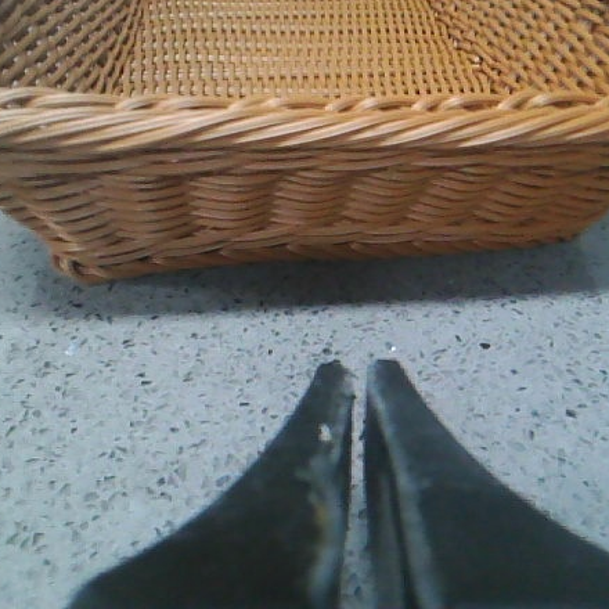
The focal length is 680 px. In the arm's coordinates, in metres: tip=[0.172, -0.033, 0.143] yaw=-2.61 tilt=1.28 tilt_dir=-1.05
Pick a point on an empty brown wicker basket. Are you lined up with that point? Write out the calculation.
Empty brown wicker basket: pixel (330, 180)
Where the gripper would land if lowered straight down: (338, 561)
Gap right in the image ≈ -0.008 m
Gap up in the image ≈ 0.074 m
Image right, in the arm's axes = (cos(yaw), sin(yaw)) = (cos(-2.61), sin(-2.61)) = (-0.862, -0.507)
Image up, in the arm's axes = (-sin(yaw), cos(yaw)) = (0.507, -0.862)
Move = gap right · image right + gap up · image up = -0.008 · (-0.862, -0.507) + 0.074 · (0.507, -0.862) = (0.044, -0.060) m
Target = tip + move = (0.172, -0.033) + (0.044, -0.060) = (0.216, -0.093) m
Distance to move = √(0.044² + (-0.060)²) = 0.074 m
Lined up (within 0.02 m)? 0.074 ≥ 0.02, so no
